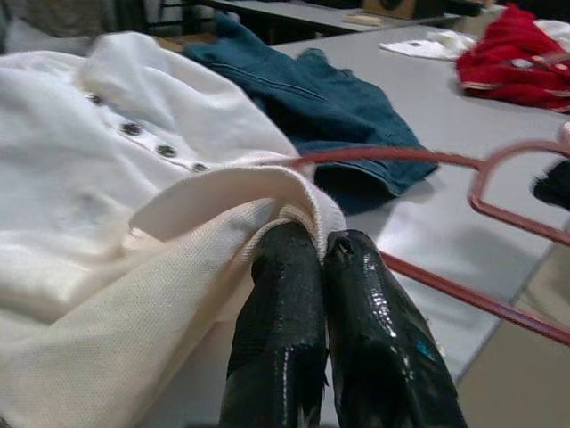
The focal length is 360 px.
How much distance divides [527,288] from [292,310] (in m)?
0.284

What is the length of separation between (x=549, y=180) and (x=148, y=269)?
0.825 ft

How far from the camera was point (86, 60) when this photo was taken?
23.1 cm

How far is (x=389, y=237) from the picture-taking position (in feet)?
1.029

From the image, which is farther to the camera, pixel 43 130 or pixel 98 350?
pixel 43 130

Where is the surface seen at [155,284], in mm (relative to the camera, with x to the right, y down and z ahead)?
(-32, 17, 85)

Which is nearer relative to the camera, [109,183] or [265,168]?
[265,168]

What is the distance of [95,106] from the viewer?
0.704 ft

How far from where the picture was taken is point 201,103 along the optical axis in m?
0.249

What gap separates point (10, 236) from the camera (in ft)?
0.554

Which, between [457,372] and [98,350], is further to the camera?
[457,372]

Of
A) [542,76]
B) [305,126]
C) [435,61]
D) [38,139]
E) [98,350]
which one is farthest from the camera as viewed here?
[435,61]

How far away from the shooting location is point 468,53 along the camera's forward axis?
74.4cm

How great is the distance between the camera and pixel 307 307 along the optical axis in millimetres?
62

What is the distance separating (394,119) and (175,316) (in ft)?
1.405

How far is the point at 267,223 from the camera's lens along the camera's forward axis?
0.306 feet

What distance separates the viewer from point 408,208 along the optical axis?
34.9 centimetres

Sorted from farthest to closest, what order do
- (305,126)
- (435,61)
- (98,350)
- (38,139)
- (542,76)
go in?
(435,61)
(542,76)
(305,126)
(38,139)
(98,350)

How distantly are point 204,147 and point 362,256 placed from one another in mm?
189

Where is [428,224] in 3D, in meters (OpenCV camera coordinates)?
(0.126, 0.009, 0.330)

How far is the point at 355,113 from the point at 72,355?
433 millimetres

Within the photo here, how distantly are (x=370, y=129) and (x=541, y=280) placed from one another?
0.190 m

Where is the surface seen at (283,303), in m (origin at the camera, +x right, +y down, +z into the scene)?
(-0.001, 0.015, 0.062)
